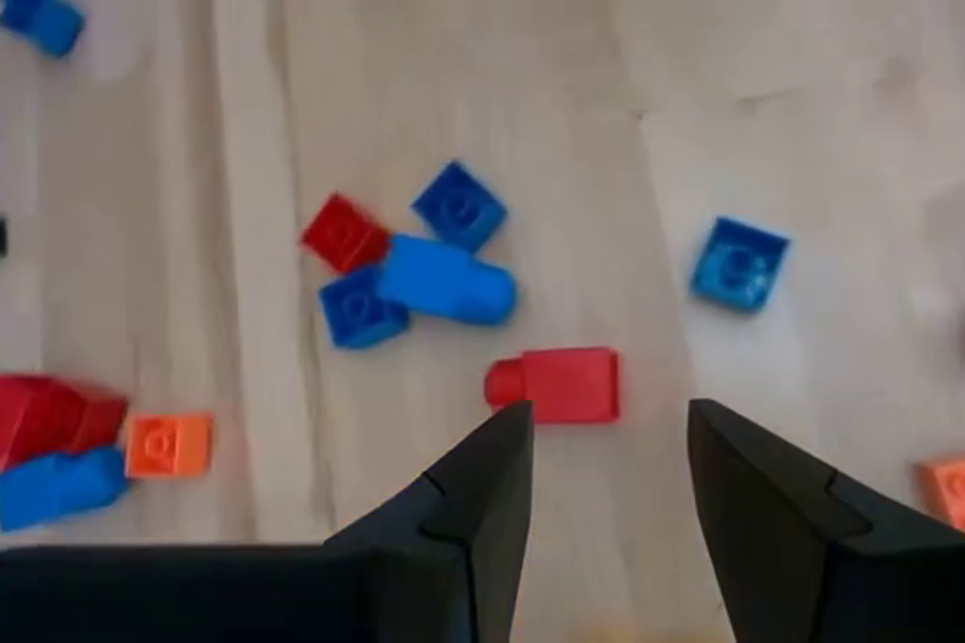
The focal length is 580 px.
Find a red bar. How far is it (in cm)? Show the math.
Pixel: (556, 383)
Opposite edges: (485, 385), (619, 385)
Size in pixels = 619 - 485 = 134 px
True size: about 5.8 cm
Distance = focal length * true size / size in pixels = 580 * 5.8 / 134 = 25.1 cm
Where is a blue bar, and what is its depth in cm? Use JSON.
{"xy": [447, 283], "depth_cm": 26.0}
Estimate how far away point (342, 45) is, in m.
0.327
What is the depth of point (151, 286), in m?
0.336
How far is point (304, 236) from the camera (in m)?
0.289
